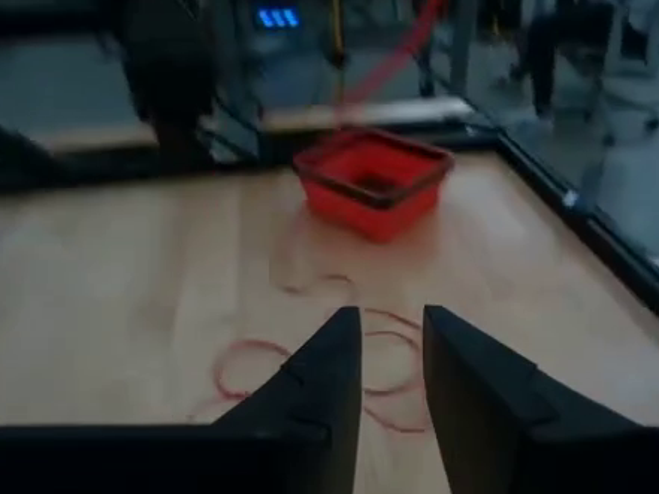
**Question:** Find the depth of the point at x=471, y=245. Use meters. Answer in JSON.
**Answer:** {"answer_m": 0.42}

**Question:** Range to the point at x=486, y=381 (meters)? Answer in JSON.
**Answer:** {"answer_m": 0.07}

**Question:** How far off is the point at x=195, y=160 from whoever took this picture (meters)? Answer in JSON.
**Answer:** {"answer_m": 0.54}

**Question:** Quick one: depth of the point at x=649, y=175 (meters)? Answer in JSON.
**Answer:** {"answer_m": 2.12}

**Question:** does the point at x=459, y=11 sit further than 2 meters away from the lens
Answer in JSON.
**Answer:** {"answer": true}

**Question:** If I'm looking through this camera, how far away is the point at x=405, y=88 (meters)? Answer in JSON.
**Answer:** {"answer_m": 2.99}

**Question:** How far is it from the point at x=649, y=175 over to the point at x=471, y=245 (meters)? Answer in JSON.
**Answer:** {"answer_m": 2.17}

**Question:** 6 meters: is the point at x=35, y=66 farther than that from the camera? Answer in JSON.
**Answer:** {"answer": false}

